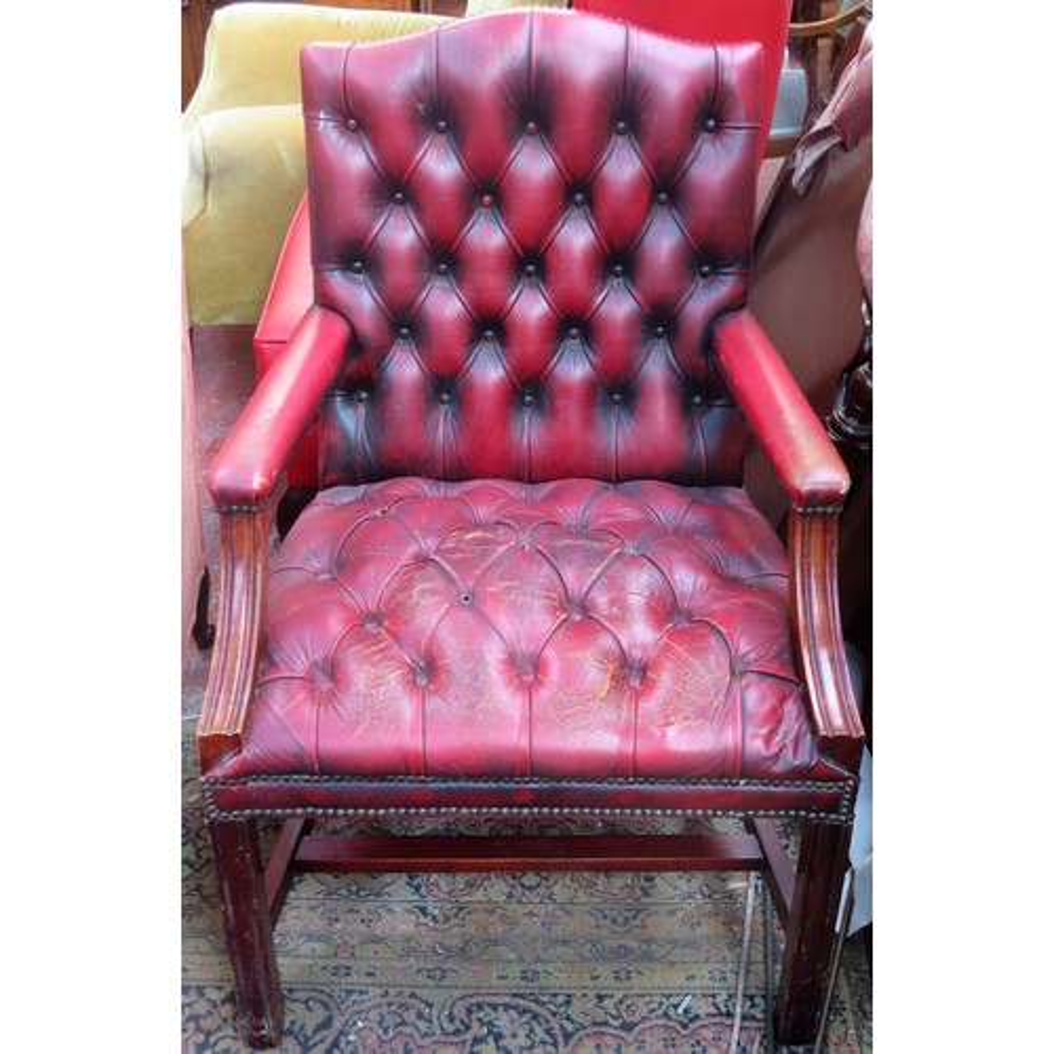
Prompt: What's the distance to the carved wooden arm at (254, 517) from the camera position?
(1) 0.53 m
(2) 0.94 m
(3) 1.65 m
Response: 3

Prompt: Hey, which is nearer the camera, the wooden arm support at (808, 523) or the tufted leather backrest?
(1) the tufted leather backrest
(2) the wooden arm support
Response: 2

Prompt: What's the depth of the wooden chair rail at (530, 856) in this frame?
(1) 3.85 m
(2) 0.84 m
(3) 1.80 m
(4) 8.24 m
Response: 3

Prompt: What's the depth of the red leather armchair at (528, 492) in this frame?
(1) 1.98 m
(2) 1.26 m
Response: 1

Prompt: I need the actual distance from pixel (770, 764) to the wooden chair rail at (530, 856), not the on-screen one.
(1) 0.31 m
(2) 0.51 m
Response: 1

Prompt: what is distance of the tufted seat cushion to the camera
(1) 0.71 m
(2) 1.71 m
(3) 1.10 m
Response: 2

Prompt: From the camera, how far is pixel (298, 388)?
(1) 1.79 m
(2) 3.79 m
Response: 1

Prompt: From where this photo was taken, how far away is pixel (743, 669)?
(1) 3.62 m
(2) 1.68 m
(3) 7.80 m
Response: 2

